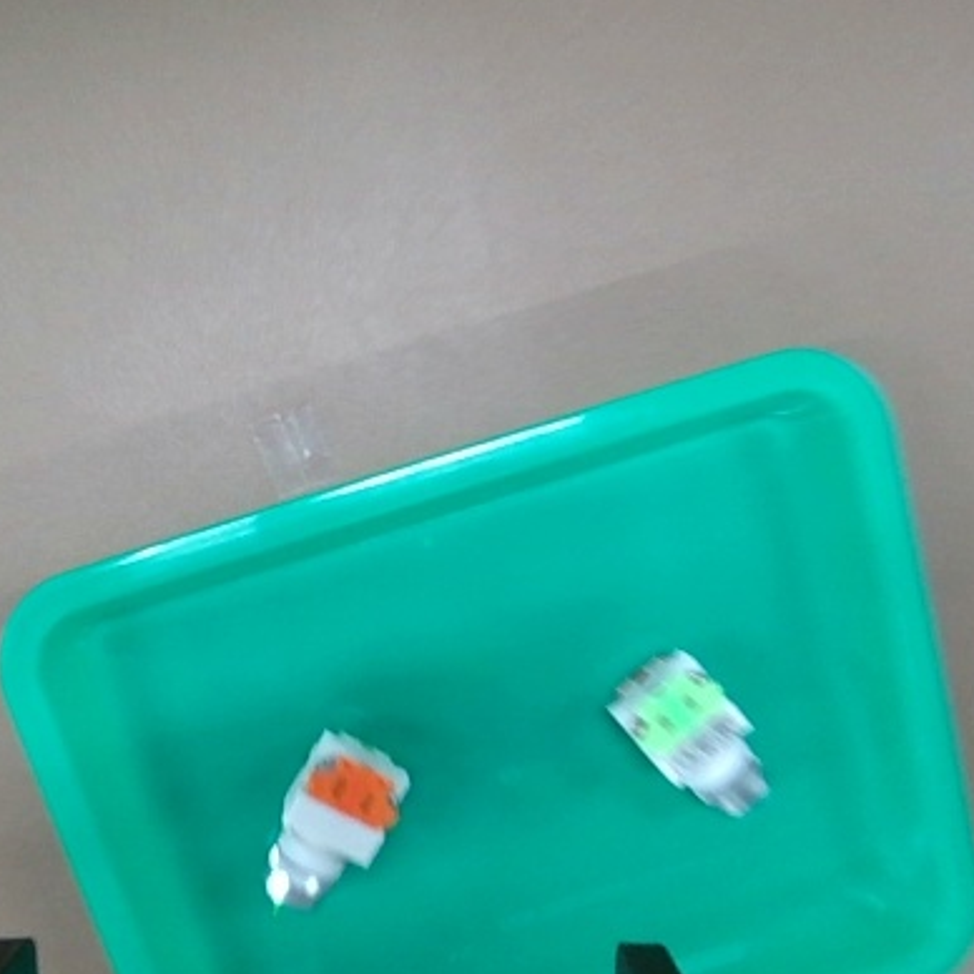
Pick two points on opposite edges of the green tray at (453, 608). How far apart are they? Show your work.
Physical span ≈ 33.0 cm
Edge pixels: (91, 911), (935, 648)
Span in the image = sqrt((935 - 91)^2 + (911 - 648)^2) = 884 px
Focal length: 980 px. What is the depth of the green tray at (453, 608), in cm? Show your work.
Distance = focal length * physical span / span in the image = 980 * 33.0 / 884 = 36.6 cm
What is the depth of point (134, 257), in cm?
34.7
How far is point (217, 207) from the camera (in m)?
0.346
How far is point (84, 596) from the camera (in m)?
0.339
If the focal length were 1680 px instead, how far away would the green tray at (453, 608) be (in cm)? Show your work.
Distance = focal length * physical span / span in the image = 1680 * 33.0 / 884 = 62.7 cm
